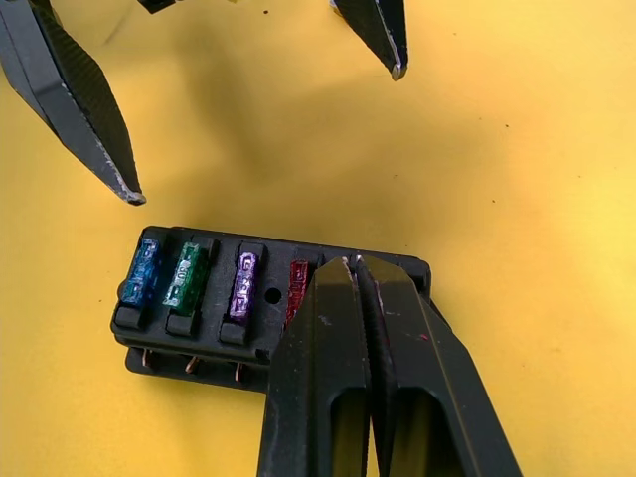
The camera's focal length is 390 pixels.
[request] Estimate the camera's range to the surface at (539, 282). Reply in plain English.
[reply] The depth of the surface at (539, 282) is 13.1 cm.
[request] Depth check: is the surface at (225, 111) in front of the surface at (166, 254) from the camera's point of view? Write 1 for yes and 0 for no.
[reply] 0
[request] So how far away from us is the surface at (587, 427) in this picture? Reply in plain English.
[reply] Measured from the camera, the surface at (587, 427) is 11.4 cm away.
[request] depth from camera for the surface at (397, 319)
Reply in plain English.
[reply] The surface at (397, 319) has a depth from the camera of 6.8 cm.
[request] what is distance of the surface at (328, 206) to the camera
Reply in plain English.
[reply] The surface at (328, 206) is at a depth of 14.7 cm.
